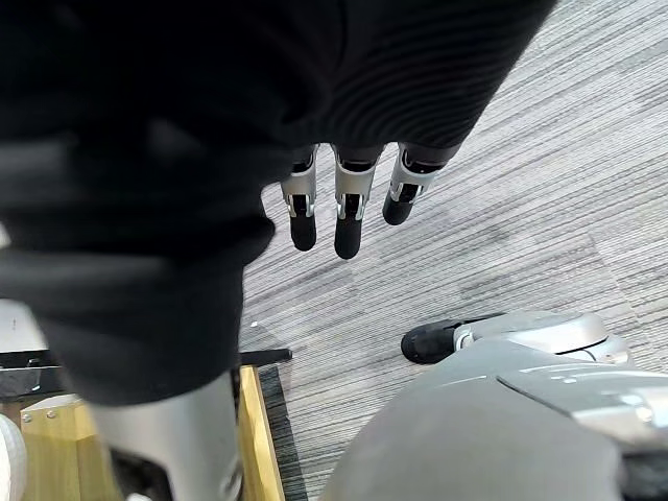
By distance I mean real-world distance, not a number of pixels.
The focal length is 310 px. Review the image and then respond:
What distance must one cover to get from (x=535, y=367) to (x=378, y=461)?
107 millimetres

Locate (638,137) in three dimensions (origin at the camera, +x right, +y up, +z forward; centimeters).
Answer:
(47.5, 19.0, 46.4)

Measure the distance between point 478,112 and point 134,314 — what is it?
85 mm

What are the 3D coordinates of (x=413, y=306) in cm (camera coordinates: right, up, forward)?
(16.1, -7.8, 56.6)

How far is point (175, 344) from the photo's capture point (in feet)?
0.18

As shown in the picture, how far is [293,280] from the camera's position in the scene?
685 millimetres

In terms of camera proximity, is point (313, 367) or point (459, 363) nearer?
point (459, 363)

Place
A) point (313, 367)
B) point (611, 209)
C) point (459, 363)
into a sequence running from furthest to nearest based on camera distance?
point (313, 367) > point (611, 209) > point (459, 363)

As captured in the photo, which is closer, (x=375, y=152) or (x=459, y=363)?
(x=375, y=152)

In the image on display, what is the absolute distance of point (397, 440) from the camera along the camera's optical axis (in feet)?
0.36

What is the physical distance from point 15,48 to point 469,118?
3.22 inches

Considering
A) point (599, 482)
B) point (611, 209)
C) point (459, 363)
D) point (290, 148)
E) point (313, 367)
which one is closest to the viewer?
point (290, 148)

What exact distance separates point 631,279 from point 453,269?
0.24 metres

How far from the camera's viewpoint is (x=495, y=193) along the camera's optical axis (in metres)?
0.54

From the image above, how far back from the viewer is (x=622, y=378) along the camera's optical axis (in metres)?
0.11

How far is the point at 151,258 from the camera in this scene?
47mm

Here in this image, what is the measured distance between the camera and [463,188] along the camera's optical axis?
1.843 ft

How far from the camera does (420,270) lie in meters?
0.57

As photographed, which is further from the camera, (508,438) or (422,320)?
(422,320)

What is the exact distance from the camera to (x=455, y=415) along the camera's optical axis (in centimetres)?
11.0

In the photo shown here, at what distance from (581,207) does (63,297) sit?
2.046ft

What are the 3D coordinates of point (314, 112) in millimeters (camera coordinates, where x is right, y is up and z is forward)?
(-2, 29, 61)

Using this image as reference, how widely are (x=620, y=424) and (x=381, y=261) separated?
51.5 cm
